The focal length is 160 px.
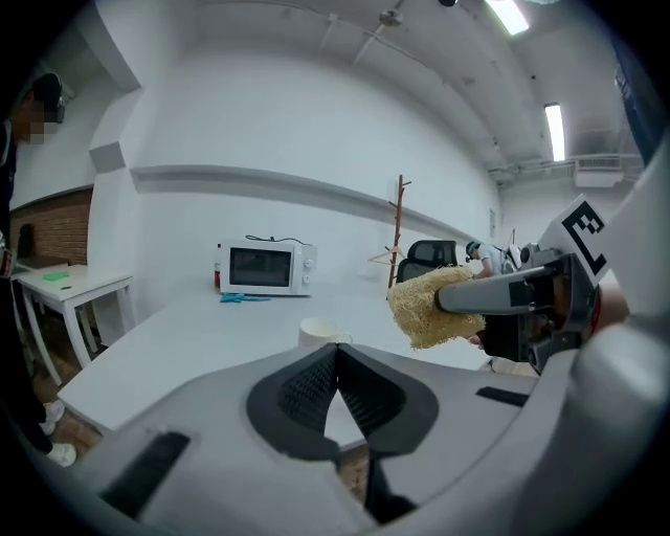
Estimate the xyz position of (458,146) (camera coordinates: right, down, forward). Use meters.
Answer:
(1.778, -1.732, 1.590)

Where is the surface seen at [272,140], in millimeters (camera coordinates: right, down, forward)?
(-417, -849, 864)

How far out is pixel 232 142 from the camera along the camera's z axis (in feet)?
2.527

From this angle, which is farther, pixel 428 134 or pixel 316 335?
pixel 428 134

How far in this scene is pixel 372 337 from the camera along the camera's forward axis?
0.432 meters

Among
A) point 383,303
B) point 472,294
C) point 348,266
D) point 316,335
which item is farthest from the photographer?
point 348,266

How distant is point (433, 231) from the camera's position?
1.656 metres

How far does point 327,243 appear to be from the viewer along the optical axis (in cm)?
122.6

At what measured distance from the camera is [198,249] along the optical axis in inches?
35.24

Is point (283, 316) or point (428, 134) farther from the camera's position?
point (428, 134)

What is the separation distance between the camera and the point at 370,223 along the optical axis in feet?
4.399

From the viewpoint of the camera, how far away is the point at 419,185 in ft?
4.469

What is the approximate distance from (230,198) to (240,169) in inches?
8.52

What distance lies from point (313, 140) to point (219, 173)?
2.310 ft

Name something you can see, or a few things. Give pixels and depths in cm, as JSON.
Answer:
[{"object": "cup", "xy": [325, 333], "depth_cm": 29.3}]

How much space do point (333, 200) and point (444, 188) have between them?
138.3 centimetres

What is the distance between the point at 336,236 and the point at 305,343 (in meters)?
1.047

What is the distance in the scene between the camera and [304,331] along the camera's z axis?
280mm
